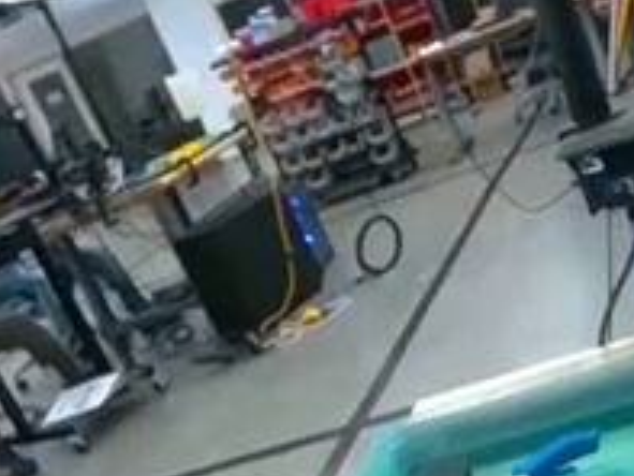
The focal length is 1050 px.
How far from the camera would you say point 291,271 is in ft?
13.488

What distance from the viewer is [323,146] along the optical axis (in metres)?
4.663

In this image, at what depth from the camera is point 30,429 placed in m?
3.714

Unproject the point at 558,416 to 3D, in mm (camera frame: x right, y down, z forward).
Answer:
(177, 131, 742)

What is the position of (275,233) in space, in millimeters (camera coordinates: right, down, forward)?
(-139, -12, 4079)

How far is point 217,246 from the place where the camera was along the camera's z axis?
389.1 cm

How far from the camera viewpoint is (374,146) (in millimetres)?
4661

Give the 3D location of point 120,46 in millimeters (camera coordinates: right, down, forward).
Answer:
(-773, -777, 4599)

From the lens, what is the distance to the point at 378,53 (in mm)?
4556

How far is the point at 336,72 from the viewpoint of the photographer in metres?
4.584

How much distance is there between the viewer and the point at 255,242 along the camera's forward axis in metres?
4.003

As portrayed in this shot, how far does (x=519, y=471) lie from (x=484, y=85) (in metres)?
3.989

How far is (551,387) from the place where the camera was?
75.6cm
